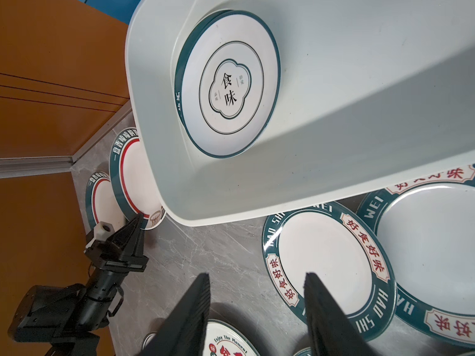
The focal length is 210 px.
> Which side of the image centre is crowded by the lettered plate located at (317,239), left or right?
right
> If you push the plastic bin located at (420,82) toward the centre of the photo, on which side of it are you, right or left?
right
